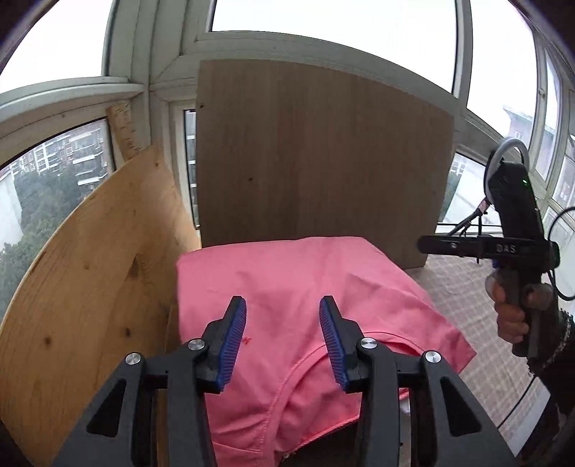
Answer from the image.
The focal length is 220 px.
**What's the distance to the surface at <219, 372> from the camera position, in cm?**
The surface at <219, 372> sits about 6.5 cm away.

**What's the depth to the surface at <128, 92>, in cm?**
21.3 cm or so.

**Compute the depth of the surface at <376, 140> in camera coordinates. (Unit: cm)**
35.1 cm, roughly.

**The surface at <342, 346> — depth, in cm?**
It's about 7.6 cm away.

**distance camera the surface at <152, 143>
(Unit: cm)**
It's about 30.9 cm away.

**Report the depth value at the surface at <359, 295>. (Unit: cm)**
Somewhere near 19.9 cm.

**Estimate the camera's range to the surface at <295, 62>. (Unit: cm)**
Looks like 27.1 cm.

